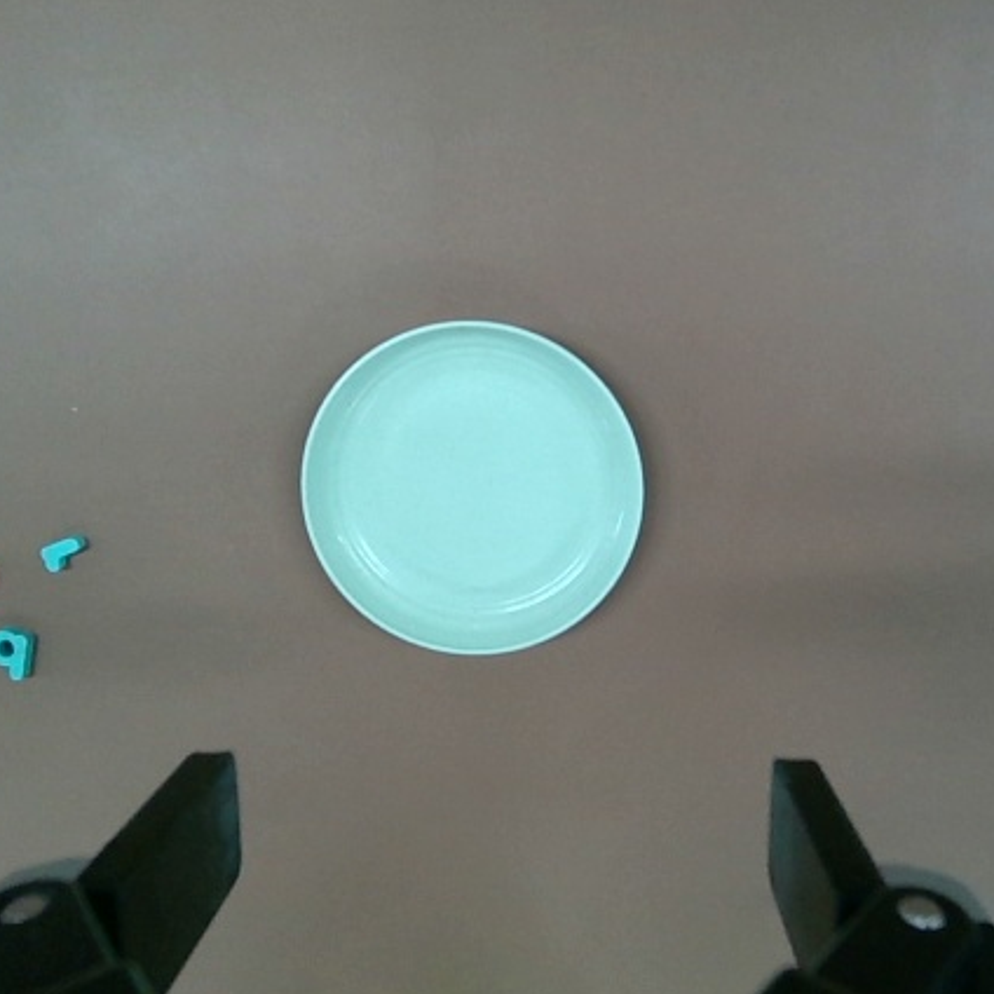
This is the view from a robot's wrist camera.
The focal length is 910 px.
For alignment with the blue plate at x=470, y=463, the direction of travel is left.
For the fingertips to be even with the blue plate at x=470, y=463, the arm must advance 38.1 cm.
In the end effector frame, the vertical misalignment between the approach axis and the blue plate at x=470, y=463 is 0.8 cm up.
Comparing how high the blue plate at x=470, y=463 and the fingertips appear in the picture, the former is higher.
